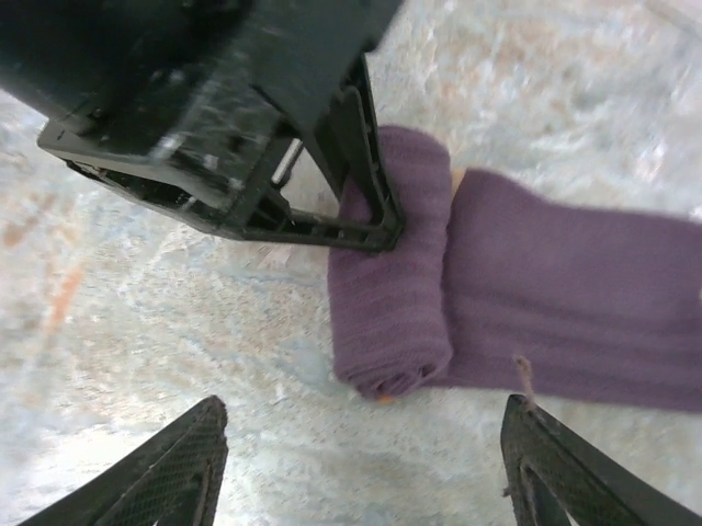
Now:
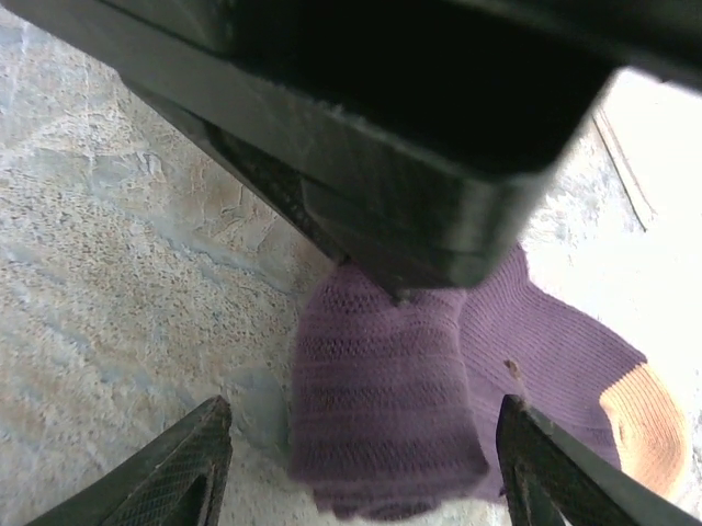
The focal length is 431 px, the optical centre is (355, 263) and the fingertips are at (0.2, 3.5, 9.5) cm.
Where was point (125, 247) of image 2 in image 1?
[210, 288]
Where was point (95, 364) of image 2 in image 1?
[208, 351]
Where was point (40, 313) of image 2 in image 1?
[177, 332]
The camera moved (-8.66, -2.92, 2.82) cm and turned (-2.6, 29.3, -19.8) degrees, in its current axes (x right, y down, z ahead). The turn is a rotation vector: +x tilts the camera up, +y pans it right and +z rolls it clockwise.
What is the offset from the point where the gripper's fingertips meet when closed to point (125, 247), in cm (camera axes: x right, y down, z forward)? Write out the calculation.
Match in image 1: (210, 288)
Lens distortion: small
With the camera's turn undone = (210, 288) rotated by (2.6, -29.3, 19.8) degrees = (-112, 154)
Shift in x = -112 - 125 = -237 px
Pixels from centre = -112 - 355 = -467 px
Depth = (focal length * move right - pixels from centre * move ahead) / shift = (431 * (-8.66) - (-467) * 2.82) / (-237) = (-3732.46 - (-1316.94)) / (-237) = -2415.52 / (-237) = 10.2 cm
Right of the camera = (x - centre x) * depth / focal length = (125 - 355) * 10.2 / 431 = -5.4 cm
Down from the camera = (y - centre y) * depth / focal length = (247 - 263) * 10.2 / 431 = -0.4 cm
Offset = (right, down, depth) - fingertips = (-5.4, -0.4, 10.2) - (0.2, 3.5, 9.5) = (-5.6, -3.9, 0.7) cm
Between the fingers? no
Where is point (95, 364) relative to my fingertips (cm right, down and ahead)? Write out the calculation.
Match in image 1: (208, 351)
Lens distortion: small
With the camera's turn undone = (208, 351) rotated by (2.6, -29.3, 19.8) degrees = (-151, 237)
Shift in x = -151 - 95 = -246 px
Pixels from centre = -151 - 355 = -506 px
Depth = (focal length * move right - pixels from centre * move ahead) / shift = (431 * (-8.66) - (-506) * 2.82) / (-246) = (-3732.46 - (-1426.92)) / (-246) = -2305.54 / (-246) = 9.4 cm
Right of the camera = (x - centre x) * depth / focal length = (95 - 355) * 9.4 / 431 = -5.7 cm
Down from the camera = (y - centre y) * depth / focal length = (364 - 263) * 9.4 / 431 = 2.2 cm
Offset = (right, down, depth) - fingertips = (-5.7, 2.2, 9.4) - (0.2, 3.5, 9.5) = (-5.9, -1.3, -0.1) cm
Between the fingers? no
